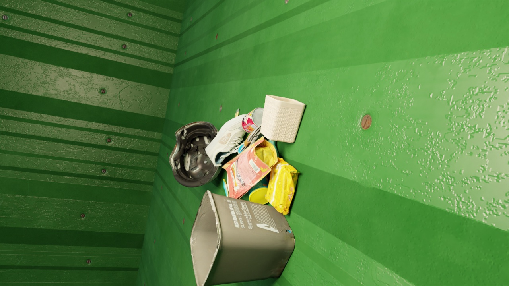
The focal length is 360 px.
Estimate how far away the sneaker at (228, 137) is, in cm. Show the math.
Opposite edges: (246, 114), (210, 160)
True size across the view: about 21.0 cm
Size in pixels = sqrt((246 - 210)^2 + (160 - 114)^2) = 58 px
Distance = focal length * true size / size in pixels = 360 * 21.0 / 58 = 130.3 cm
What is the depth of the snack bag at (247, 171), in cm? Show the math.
Opposite edges: (227, 187), (275, 148)
True size across the view: about 17.7 cm
Size in pixels = sqrt((275 - 227)^2 + (187 - 148)^2) = 62 px
Distance = focal length * true size / size in pixels = 360 * 17.7 / 62 = 102.8 cm
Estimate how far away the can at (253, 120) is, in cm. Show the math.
Opposite edges: (241, 124), (263, 110)
True size across the view: about 8.5 cm
Size in pixels = sqrt((263 - 241)^2 + (124 - 110)^2) = 26 px
Distance = focal length * true size / size in pixels = 360 * 8.5 / 26 = 117.7 cm
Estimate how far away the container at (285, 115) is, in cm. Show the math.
Opposite edges: (286, 97), (278, 141)
True size across the view: about 12.2 cm
Size in pixels = sqrt((286 - 278)^2 + (141 - 97)^2) = 45 px
Distance = focal length * true size / size in pixels = 360 * 12.2 / 45 = 97.6 cm
